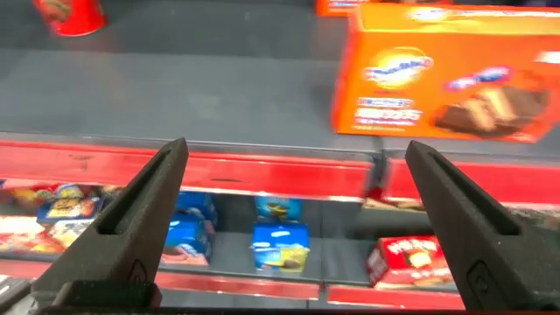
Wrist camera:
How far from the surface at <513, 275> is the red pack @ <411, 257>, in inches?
16.8
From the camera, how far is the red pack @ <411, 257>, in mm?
444
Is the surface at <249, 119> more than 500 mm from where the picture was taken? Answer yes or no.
no
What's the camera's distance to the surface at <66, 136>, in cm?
23.6
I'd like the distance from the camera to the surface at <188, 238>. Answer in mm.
426
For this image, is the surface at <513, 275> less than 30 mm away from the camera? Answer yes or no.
no
